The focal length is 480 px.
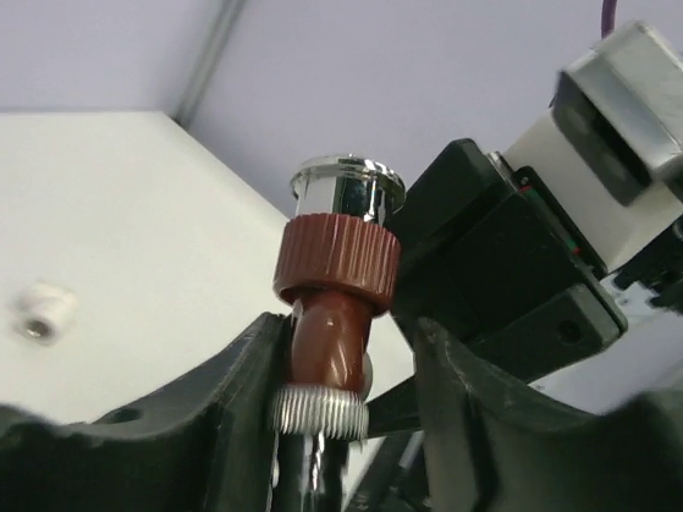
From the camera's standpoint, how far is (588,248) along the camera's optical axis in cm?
16.1

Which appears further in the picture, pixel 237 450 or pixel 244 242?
pixel 244 242

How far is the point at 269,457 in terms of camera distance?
11.6 centimetres

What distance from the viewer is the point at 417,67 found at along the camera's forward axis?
79.5cm

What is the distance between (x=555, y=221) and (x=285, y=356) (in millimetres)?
103

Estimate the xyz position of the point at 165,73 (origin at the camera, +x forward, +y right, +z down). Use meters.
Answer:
(0.900, -0.324, -0.335)

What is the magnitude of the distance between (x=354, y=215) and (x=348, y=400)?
0.053 meters

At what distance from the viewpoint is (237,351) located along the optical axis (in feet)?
0.362

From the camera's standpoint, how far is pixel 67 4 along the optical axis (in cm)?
66.4

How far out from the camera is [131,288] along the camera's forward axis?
57.5 centimetres

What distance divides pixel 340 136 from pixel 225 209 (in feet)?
0.818

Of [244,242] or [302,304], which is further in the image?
[244,242]

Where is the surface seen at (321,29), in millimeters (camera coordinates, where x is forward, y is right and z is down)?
(849, -34, -397)

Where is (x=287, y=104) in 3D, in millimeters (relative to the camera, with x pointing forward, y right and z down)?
(915, -101, -285)

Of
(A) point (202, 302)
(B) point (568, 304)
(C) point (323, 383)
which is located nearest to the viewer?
(C) point (323, 383)

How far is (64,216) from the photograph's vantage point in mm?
605

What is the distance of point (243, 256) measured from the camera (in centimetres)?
74.3

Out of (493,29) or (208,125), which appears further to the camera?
(208,125)

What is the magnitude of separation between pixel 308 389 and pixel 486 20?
767mm

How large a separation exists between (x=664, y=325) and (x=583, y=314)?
75.4cm

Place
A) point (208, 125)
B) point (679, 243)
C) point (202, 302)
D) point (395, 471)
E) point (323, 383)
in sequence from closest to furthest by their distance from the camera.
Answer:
point (323, 383) → point (679, 243) → point (395, 471) → point (202, 302) → point (208, 125)

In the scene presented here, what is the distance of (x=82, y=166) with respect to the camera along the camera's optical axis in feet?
2.291

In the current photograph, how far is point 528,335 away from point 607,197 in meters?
0.053
